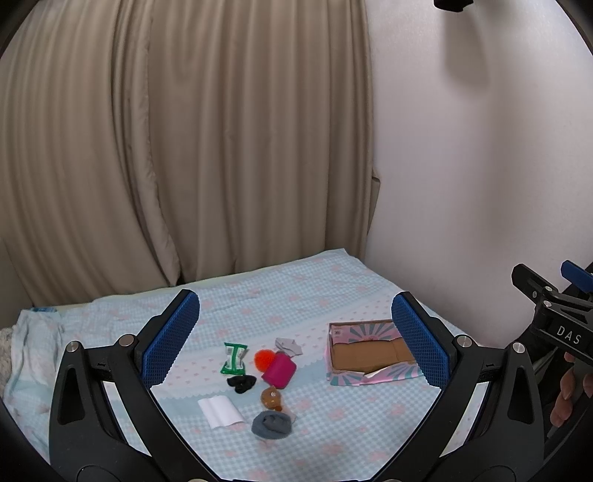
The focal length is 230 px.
The estimated depth of the black sock @ (x=240, y=380) from the camera is 53 cm.
The 3D distance between the pale grey cloth @ (x=288, y=346) and the green packet @ (x=234, y=357) comes to 18 cm.
In this image, pixel (x=337, y=221) is behind the brown plush @ (x=273, y=398) by roughly 81 cm.
Compared with the folded white cloth @ (x=220, y=410), pixel (x=292, y=130) is farther from the lens by 53 cm.
From where the picture was taken, the open pink-and-teal cardboard box @ (x=371, y=375) is about 49 cm away.
Out of the grey sock ball @ (x=271, y=424) and the orange pompom @ (x=264, y=359), the one further from the camera is the orange pompom.
Between the magenta pouch @ (x=279, y=369) and the pale grey cloth @ (x=288, y=346), the one lying at greater depth is the pale grey cloth.
